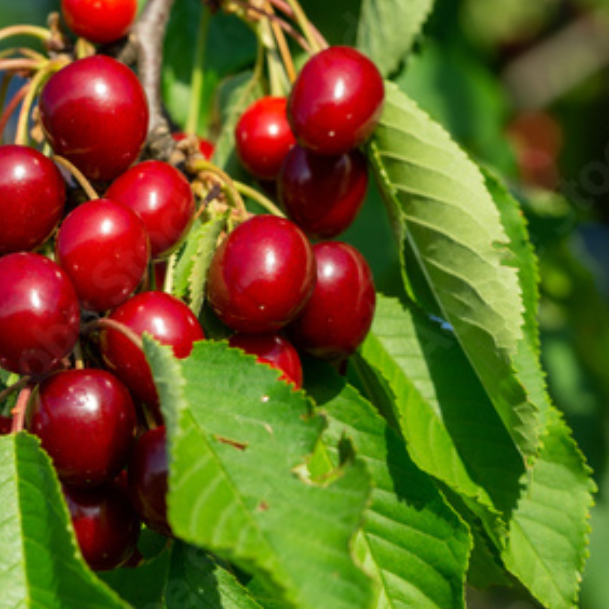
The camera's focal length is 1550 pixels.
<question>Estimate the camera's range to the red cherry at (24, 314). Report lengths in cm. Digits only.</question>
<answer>23.8</answer>
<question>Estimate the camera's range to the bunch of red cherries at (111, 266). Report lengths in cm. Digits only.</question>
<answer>24.7</answer>
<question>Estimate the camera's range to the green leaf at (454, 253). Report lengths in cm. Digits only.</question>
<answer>27.5</answer>
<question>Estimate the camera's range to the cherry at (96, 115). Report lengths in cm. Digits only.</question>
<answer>26.3</answer>
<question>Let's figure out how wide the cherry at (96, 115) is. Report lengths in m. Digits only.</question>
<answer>0.021</answer>
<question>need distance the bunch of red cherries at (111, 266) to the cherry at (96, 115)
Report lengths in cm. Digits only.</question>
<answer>3.1</answer>
